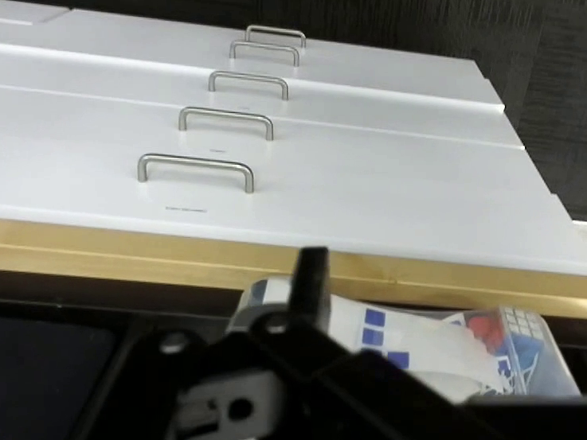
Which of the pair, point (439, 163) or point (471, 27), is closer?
point (439, 163)

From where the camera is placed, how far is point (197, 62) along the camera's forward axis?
94.9 cm

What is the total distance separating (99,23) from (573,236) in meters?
0.92

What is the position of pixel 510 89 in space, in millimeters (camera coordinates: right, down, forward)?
(490, -296, 1262)

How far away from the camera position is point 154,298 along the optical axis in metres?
0.49

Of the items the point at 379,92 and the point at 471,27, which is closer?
the point at 379,92

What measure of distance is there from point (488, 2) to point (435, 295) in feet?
3.01

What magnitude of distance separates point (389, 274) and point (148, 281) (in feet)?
0.66

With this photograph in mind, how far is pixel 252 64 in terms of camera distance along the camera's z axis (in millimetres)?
958

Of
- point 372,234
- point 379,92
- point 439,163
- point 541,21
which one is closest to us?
point 372,234

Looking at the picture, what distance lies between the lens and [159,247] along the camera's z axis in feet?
1.68

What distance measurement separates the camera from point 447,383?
1.137 ft

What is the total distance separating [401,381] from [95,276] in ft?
1.49

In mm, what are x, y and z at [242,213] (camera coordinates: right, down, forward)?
(-46, -6, 557)

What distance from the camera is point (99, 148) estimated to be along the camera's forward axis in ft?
2.16

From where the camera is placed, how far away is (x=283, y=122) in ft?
2.51

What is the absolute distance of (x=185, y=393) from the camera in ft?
0.33

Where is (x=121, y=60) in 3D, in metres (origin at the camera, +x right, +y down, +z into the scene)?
(-0.256, -0.242, 0.929)

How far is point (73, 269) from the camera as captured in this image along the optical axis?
0.51m

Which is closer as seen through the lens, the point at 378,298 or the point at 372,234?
the point at 378,298

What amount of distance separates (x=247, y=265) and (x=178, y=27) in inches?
30.53

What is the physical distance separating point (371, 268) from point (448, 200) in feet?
0.54

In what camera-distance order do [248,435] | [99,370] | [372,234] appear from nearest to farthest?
[248,435]
[99,370]
[372,234]
